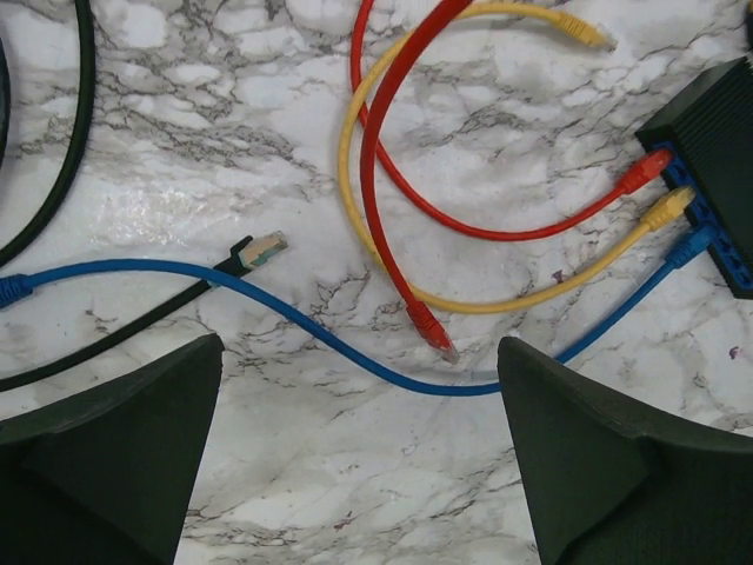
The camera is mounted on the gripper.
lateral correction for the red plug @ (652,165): right by 6.7 in
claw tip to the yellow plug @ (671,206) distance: 9.3 in
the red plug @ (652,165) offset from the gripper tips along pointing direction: 6.0 in
